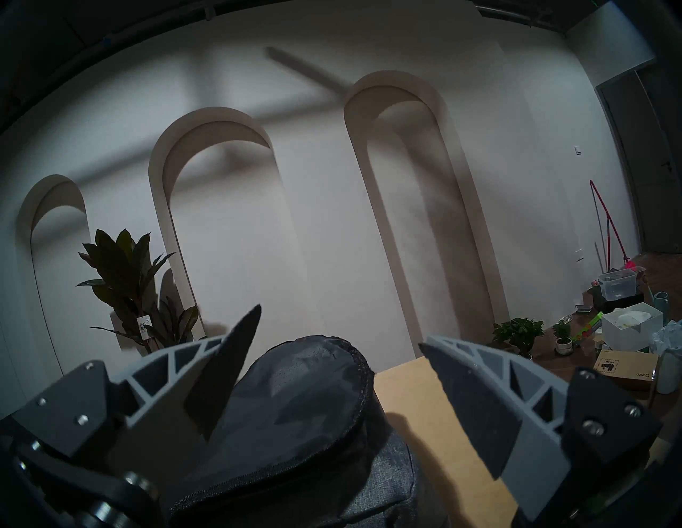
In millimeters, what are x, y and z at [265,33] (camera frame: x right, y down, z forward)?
(-506, -1616, 1565)

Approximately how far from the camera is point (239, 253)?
1.716 metres

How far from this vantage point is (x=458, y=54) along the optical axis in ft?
5.804

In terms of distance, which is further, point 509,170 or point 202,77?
point 509,170

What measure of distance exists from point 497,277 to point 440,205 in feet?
2.210

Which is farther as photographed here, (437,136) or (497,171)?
(437,136)

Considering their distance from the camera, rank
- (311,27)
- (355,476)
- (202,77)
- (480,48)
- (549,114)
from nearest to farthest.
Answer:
1. (355,476)
2. (202,77)
3. (311,27)
4. (480,48)
5. (549,114)

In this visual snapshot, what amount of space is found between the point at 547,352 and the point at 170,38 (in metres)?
3.441

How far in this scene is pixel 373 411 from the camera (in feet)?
0.678

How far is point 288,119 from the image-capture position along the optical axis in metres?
1.580

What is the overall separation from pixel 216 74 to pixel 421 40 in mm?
1539

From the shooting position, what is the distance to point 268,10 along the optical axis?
1.569m

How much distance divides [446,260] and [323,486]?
1960mm

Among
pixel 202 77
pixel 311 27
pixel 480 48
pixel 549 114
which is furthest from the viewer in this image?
pixel 549 114

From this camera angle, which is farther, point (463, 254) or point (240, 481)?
point (463, 254)

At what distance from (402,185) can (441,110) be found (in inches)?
25.86

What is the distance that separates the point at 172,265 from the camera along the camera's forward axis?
1.496 m

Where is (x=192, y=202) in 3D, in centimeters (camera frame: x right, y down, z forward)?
(-97.9, -40.9, 167.4)

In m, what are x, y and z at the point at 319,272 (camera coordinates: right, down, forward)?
(-0.113, 0.054, 1.595)

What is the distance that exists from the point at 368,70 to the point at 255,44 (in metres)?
0.804

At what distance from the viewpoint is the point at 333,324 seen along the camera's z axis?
1604 millimetres

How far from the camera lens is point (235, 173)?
5.627 ft

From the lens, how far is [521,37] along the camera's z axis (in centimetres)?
211.4
